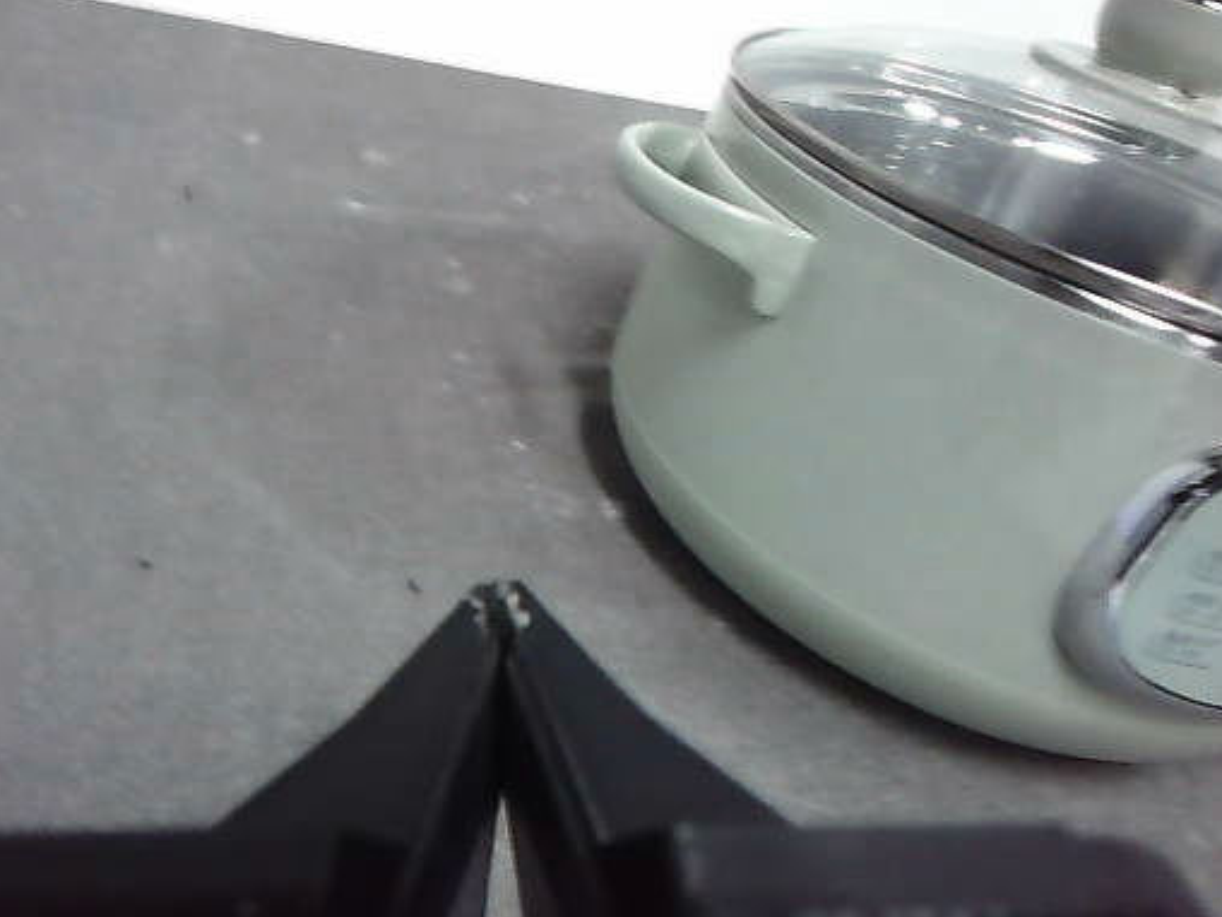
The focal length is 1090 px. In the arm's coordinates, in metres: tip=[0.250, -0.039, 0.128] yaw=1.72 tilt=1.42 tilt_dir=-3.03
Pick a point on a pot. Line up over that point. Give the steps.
Pot: at (917, 470)
Spot straight below the gripper: below the picture
Gap right in the picture ≈ 0.112 m
Gap up in the picture ≈ 0.122 m
Picture right, in the arm's axes = (cos(yaw), sin(yaw)) = (cos(1.72), sin(1.72)) = (-0.149, 0.989)
Picture up, in the arm's axes = (-sin(yaw), cos(yaw)) = (-0.989, -0.149)
Move = gap right × picture right + gap up × picture up = 0.112 × (-0.149, 0.989) + 0.122 × (-0.989, -0.149) = (-0.137, 0.093) m
New position = tip + move = (0.250, -0.039) + (-0.137, 0.093) = (0.113, 0.054) m
Length of the move = √((-0.137)² + 0.093²) = 0.166 m
Already lined up (within 0.02 m)? 0.166 ≥ 0.02, so no
